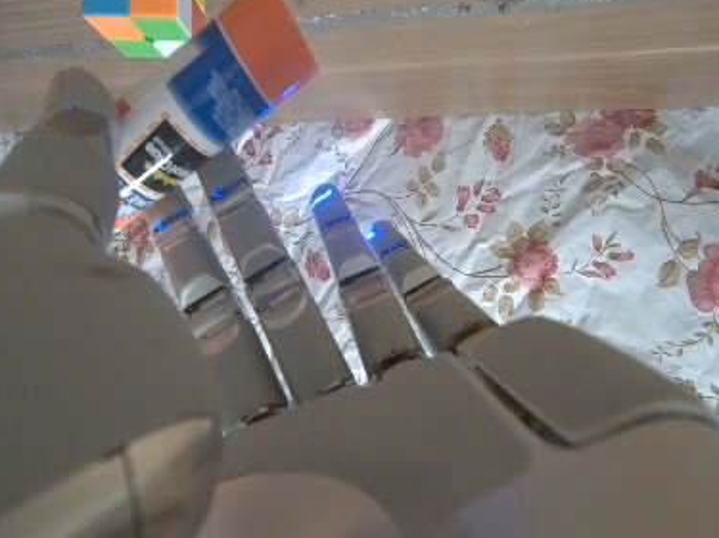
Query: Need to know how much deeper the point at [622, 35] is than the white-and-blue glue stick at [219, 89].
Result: About 0.24 m
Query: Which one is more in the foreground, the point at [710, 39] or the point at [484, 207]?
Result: The point at [710, 39]
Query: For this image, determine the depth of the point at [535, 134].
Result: About 0.55 m
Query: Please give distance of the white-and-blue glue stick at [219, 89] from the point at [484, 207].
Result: About 0.48 m
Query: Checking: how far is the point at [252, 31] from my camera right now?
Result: About 0.11 m
